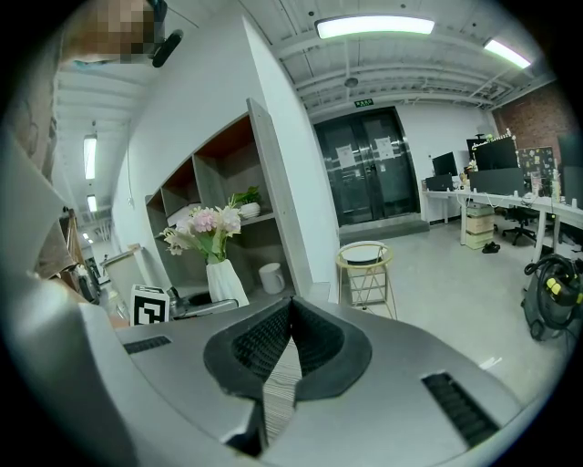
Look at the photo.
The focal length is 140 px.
The additional distance from the camera to pixel [386, 217], beyond pixel [249, 287], is 2256 mm.
The additional distance from the camera to pixel [349, 129], beyond pixel [309, 221], is 1959 mm.
The additional distance from the camera to pixel [393, 275], beyond pixel [294, 278], is 1048 mm.
The additional distance from the camera to pixel [301, 244], beyond the flowers located at [205, 224], is 219 mm.
The straight-line distance between pixel [349, 129] and the flowers located at [205, 224] is 3592 mm.
The actual distance between pixel [309, 221] and pixel [301, 244] is close to 189 mm.
A string stretched from pixel [386, 217] to pixel [249, 287] would measure 3330 mm.
Between pixel [393, 275] and pixel [294, 278], the distance is 1678 mm.
